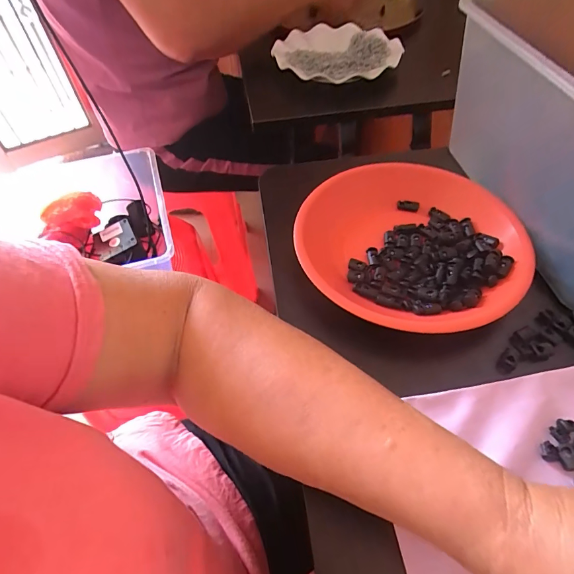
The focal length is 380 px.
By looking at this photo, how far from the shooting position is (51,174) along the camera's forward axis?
1016 mm

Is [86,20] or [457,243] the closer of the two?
[457,243]

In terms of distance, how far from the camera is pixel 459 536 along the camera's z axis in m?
0.156

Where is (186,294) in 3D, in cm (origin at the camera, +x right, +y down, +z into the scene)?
(-6.5, 0.5, 24.5)

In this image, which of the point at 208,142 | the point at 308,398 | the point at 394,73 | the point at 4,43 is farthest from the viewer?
the point at 4,43

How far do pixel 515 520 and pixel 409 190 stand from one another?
300 mm

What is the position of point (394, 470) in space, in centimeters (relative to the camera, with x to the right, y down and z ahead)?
(4.9, 8.4, 17.2)

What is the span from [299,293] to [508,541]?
225 mm

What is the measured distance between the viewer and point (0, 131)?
1.483 metres

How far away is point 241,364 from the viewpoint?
8.57 inches

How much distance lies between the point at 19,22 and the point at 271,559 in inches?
67.69

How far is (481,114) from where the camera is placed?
383 millimetres

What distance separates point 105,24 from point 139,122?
17.7 cm

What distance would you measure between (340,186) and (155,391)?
0.252 m

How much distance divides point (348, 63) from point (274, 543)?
2.030ft

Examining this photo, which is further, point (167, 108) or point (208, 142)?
point (208, 142)

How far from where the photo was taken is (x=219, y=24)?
599 mm

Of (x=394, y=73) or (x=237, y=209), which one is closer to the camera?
(x=394, y=73)

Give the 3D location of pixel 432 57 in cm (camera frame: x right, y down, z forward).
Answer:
(23.0, -36.2, 59.4)

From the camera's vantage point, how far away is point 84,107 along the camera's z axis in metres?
1.573

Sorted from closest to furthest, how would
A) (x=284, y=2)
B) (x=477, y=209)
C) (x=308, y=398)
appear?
1. (x=308, y=398)
2. (x=477, y=209)
3. (x=284, y=2)

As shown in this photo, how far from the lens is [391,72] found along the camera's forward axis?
52.7cm

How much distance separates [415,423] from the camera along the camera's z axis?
0.609 ft
